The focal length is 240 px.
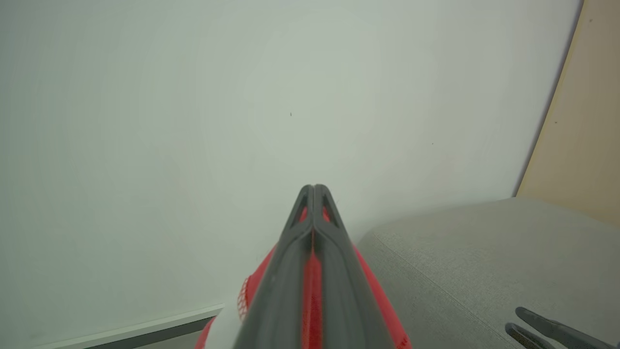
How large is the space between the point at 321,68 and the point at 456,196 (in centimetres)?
81.8

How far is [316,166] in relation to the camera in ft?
2.072

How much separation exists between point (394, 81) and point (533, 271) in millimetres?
560

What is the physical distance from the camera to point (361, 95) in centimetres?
61.7

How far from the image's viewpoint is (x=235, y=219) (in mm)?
581

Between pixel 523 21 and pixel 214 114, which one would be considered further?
pixel 523 21

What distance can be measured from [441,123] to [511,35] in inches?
16.61

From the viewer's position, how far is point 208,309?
2.072 feet

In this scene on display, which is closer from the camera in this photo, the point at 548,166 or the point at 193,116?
the point at 193,116

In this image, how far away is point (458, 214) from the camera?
2.444ft

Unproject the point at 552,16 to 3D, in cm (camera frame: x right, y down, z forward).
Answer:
(97.6, -69.1, 86.9)

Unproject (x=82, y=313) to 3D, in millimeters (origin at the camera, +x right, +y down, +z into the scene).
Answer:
(-514, 286, 492)

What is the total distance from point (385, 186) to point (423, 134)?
21.5 centimetres

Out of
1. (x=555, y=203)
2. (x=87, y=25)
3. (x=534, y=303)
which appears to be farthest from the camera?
(x=555, y=203)

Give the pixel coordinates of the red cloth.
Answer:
(383,301)

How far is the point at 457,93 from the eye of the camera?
777mm

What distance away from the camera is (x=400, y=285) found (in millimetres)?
513

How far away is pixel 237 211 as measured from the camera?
575 millimetres
